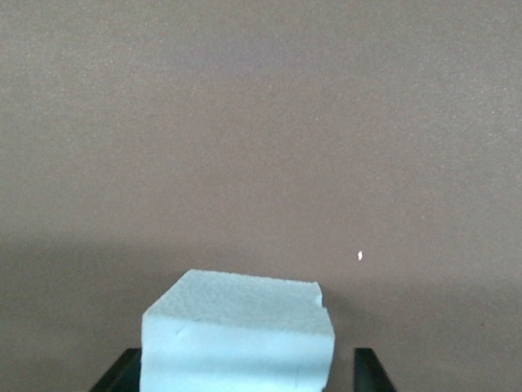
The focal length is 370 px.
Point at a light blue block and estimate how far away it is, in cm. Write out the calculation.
Position in the image: (238, 355)
Edges: (142, 363), (327, 375)
Size in pixels = sqrt((327 - 142)^2 + (375 - 363)^2) = 185 px
Actual size ≈ 5.4 cm
Distance = focal length * actual size / size in pixels = 370 * 5.4 / 185 = 10.8 cm
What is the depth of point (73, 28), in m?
0.150
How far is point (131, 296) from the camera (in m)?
0.162
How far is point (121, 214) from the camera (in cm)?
15.8
